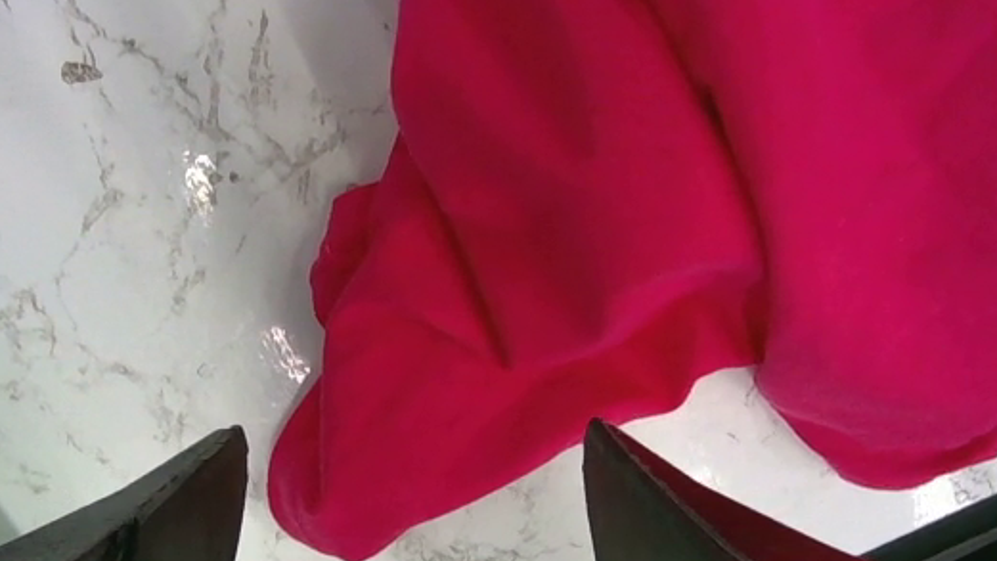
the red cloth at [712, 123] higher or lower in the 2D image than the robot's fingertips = higher
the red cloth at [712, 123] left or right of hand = right
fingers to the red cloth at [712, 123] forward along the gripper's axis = 6.1 centimeters
